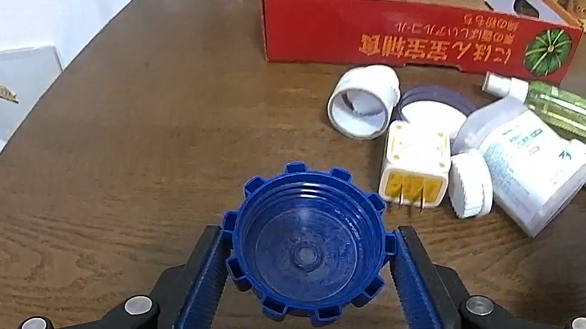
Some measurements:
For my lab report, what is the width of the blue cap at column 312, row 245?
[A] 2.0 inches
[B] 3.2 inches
[A] 2.0 inches
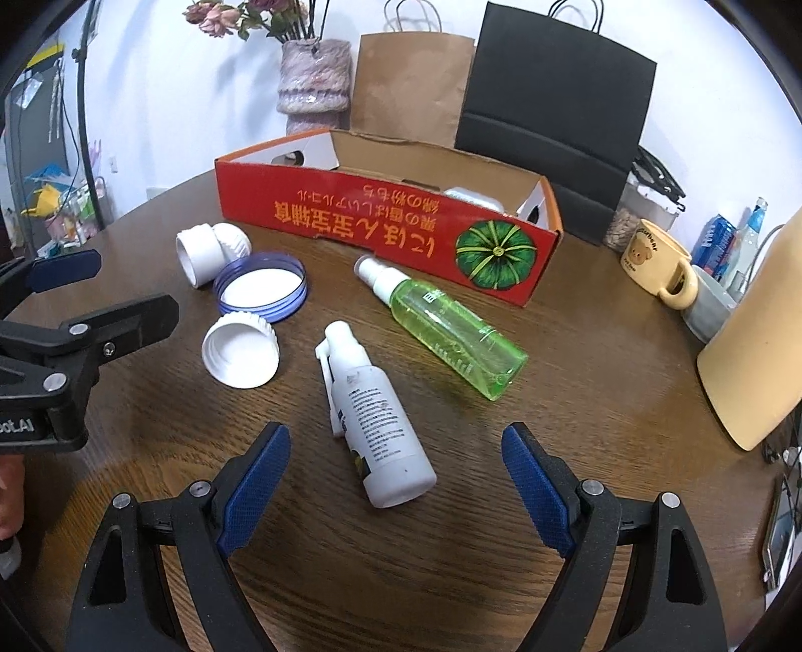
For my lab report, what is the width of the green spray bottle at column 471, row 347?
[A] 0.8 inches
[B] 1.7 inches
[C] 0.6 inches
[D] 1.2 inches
[D] 1.2 inches
